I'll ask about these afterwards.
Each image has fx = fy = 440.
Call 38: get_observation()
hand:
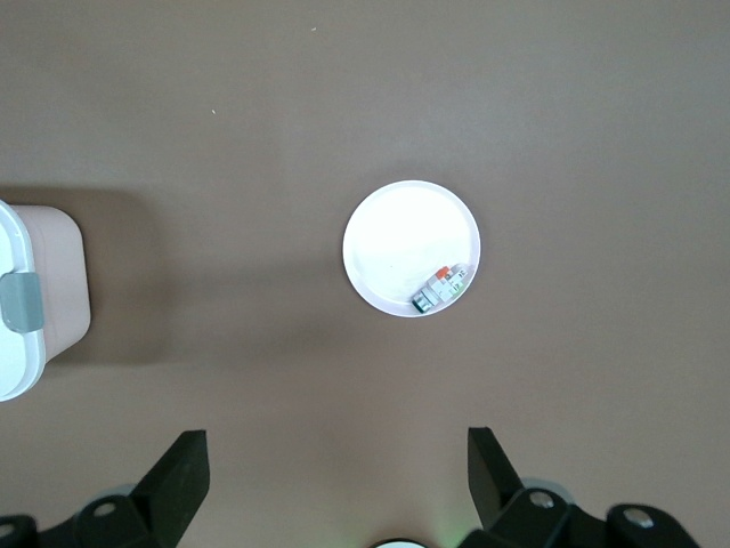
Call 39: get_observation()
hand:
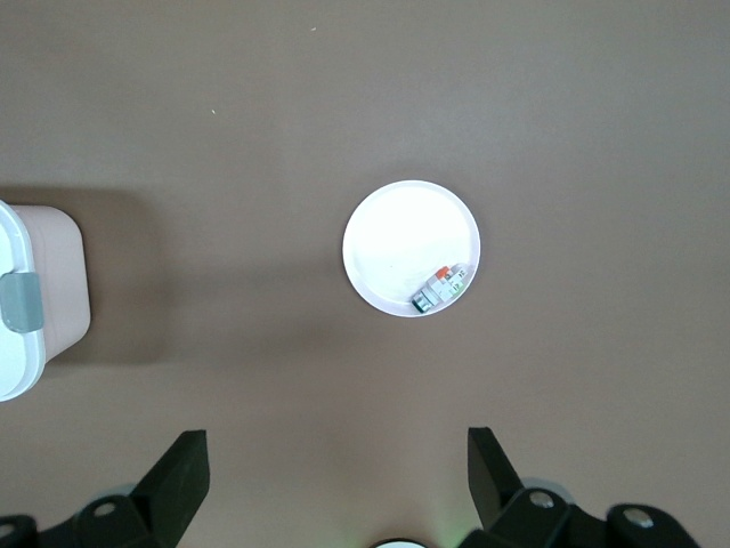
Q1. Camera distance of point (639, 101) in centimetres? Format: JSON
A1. {"estimate_cm": 57.1}

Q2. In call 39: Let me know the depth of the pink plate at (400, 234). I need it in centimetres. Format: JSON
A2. {"estimate_cm": 60.1}

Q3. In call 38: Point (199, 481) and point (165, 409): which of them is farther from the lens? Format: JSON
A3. {"estimate": "point (165, 409)"}

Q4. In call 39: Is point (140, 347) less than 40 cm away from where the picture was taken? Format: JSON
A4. {"estimate": false}

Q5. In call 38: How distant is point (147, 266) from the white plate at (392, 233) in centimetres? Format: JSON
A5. {"estimate_cm": 34.7}

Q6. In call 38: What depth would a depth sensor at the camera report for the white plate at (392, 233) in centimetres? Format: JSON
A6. {"estimate_cm": 60.1}

